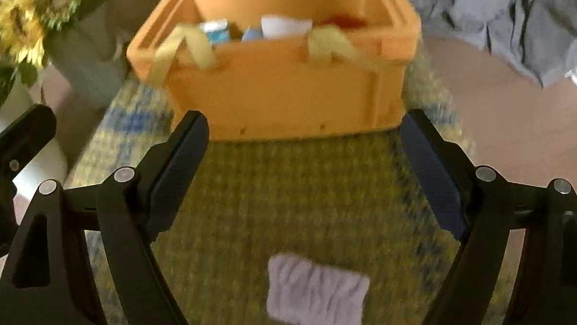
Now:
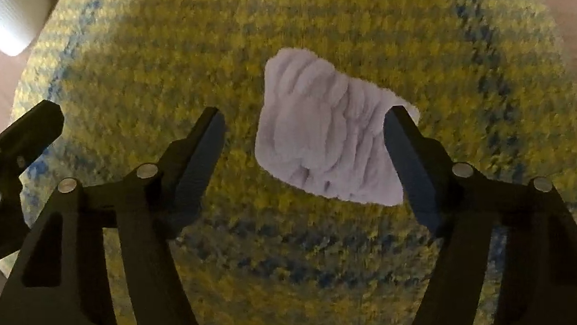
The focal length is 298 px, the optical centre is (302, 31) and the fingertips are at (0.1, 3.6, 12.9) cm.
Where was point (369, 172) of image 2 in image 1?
[337, 316]
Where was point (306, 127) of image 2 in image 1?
[297, 302]
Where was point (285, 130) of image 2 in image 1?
[285, 303]
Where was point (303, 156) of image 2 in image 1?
[297, 315]
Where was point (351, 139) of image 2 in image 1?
[324, 303]
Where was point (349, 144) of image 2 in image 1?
[323, 305]
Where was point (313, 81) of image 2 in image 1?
[299, 277]
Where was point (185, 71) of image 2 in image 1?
[206, 252]
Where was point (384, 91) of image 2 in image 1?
[343, 272]
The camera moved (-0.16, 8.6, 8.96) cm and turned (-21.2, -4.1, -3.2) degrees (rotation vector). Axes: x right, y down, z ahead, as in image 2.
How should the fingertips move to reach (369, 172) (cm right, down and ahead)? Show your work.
In image 1: (337, 316)
Lens distortion: noticeable, but triangulation still works here
Corrected for the turn = (337, 316) rotated by (21.2, 4.1, 3.2) degrees = (339, 157)
Shift in x = 339 - 369 = -30 px
Pixels from centre = 339 - 302 = 37 px
Depth = (focal length * move right - pixels from centre * move ahead) / shift = (298 * (-0.16) - 37 * 8.96) / (-30) = (-47.68 - 331.52) / (-30) = -379.2 / (-30) = 12.6 cm
Right of the camera: about 3.1 cm
Down from the camera: about 6.5 cm
From the fingertips = (right, down, depth) - fingertips = (3.1, 6.5, 12.6) - (0.1, 3.6, 12.9) = (3.0, 2.9, -0.3) cm
Between the fingers? no
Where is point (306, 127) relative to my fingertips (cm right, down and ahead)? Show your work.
In image 1: (297, 302)
Lens distortion: too large to triangulate
Depth: about 11.2 cm
Right of the camera: about 0.1 cm
Down from the camera: about 3.8 cm
From the fingertips = (right, down, depth) - fingertips = (0.1, 3.8, 11.2) - (0.1, 3.6, 12.9) = (0.0, 0.2, -1.7) cm
Between the fingers? yes
